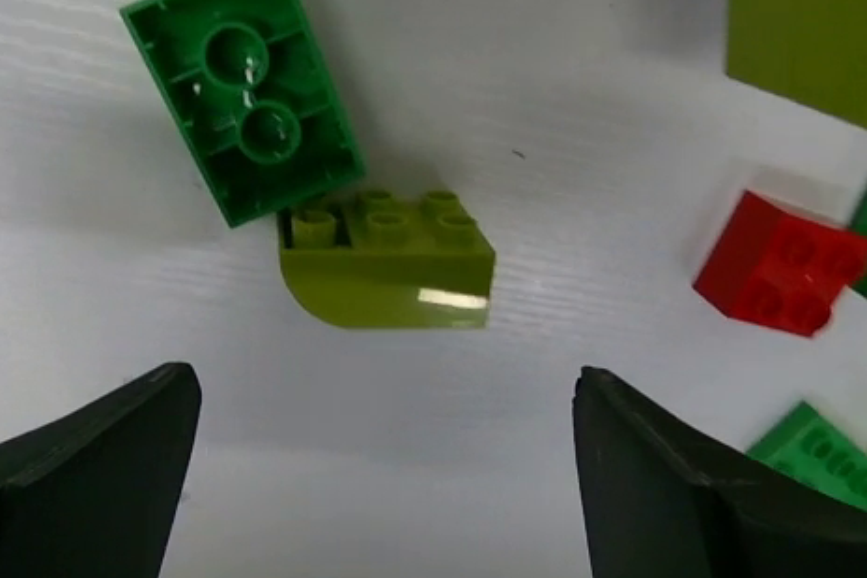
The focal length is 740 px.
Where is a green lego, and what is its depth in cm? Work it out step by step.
Pixel: (227, 47)
Edge pixels: (176, 119), (322, 60)
Apparent size = sqrt((322 - 176)^2 + (119 - 60)^2) = 157 px
Actual size ≈ 3.1 cm
Distance from the camera = focal length * actual size / apparent size = 740 * 3.1 / 157 = 14.6 cm
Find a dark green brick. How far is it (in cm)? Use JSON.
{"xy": [804, 446], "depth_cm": 24.4}
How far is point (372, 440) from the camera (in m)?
0.22
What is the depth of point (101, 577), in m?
0.11
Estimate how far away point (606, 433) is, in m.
0.12
